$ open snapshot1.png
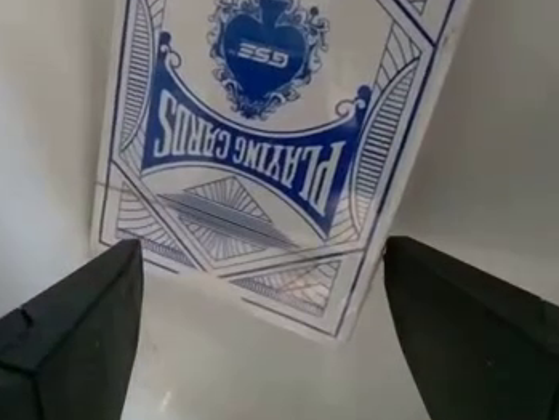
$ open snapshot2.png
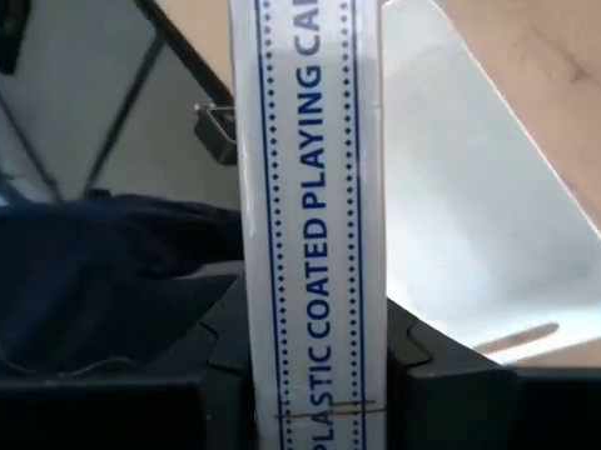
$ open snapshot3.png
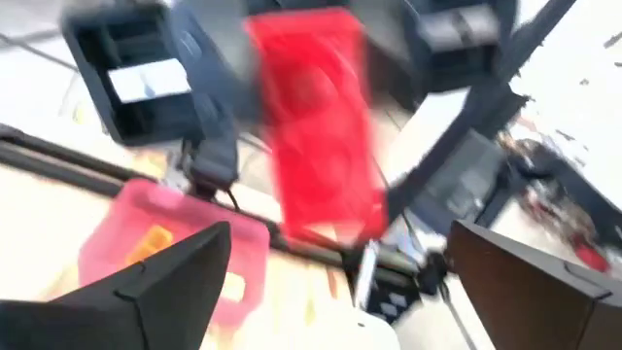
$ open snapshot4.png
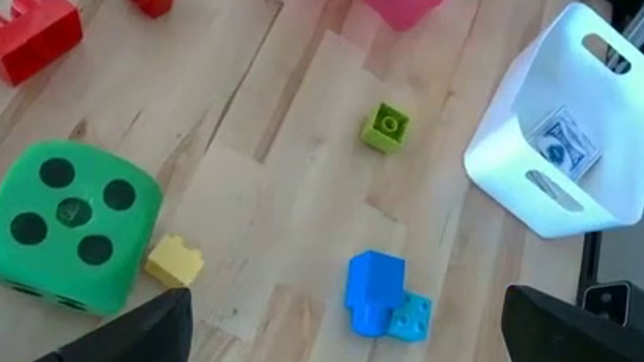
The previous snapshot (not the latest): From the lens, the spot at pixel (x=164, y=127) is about 15.1 cm away.
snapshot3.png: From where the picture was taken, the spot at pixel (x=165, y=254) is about 7.9 cm away.
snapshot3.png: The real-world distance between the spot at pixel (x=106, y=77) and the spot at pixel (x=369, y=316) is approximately 52.6 cm.
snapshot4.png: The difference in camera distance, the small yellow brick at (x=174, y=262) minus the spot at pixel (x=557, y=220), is -13.6 cm.
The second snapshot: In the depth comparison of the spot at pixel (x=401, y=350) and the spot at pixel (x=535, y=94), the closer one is the spot at pixel (x=401, y=350).
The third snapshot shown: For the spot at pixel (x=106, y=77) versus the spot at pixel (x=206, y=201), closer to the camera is the spot at pixel (x=106, y=77).
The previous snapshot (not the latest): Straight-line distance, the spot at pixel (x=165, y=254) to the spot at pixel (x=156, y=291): 1.5 cm.
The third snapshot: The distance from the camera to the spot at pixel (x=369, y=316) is 53.9 cm.
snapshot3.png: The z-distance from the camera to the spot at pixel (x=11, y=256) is 40.4 cm.
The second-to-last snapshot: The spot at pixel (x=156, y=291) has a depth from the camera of 6.5 cm.
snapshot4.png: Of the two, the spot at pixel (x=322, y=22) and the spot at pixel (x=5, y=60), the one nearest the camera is the spot at pixel (x=5, y=60).
